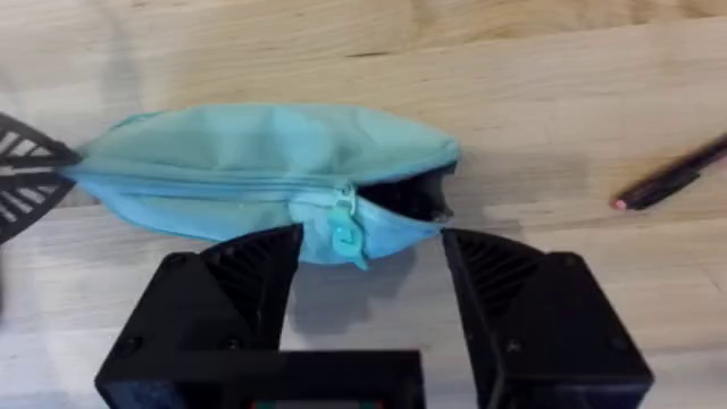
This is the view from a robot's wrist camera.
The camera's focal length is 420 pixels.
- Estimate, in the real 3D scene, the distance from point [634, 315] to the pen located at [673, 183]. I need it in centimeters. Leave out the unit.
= 9.3
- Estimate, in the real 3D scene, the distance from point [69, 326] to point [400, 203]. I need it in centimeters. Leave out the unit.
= 26.5
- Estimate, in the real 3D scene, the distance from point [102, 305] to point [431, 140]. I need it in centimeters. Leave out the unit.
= 26.6
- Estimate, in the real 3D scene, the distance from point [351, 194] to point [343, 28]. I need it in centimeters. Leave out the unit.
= 15.0
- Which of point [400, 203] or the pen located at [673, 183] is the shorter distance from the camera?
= point [400, 203]
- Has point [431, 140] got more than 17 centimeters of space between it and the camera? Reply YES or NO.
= YES
